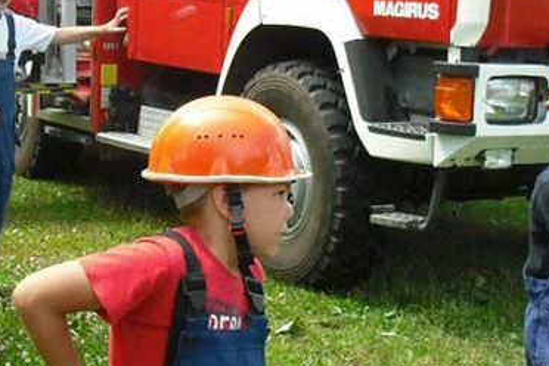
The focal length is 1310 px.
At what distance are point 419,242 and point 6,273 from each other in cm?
280

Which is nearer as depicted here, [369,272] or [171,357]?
[171,357]

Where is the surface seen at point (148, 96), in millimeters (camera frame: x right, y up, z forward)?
(-841, 576, 8699)

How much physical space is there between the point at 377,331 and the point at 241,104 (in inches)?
150

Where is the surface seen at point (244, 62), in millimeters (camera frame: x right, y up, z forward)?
(-173, 689, 7467)

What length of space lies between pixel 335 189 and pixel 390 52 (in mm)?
754

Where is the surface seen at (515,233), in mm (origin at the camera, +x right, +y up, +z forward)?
(1660, -350, 9003)

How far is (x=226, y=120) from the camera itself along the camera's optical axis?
2582mm

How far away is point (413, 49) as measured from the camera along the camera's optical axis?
654 cm

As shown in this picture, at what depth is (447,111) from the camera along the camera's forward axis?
5.99 m

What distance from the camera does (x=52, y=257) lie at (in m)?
7.62

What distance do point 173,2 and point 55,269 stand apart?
5.67m

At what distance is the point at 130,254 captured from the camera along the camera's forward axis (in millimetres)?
2522

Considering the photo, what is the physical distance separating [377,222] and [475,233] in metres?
2.45

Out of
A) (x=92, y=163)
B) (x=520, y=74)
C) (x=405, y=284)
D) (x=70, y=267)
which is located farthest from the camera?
(x=92, y=163)

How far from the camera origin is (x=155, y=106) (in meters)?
8.61

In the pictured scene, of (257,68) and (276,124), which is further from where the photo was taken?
(257,68)

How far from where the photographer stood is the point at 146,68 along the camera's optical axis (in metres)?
8.76

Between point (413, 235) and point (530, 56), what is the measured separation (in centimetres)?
273

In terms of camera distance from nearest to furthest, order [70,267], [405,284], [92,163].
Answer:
[70,267]
[405,284]
[92,163]

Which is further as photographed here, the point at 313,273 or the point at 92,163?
the point at 92,163

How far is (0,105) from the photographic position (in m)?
6.53

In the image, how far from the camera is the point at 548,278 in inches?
156
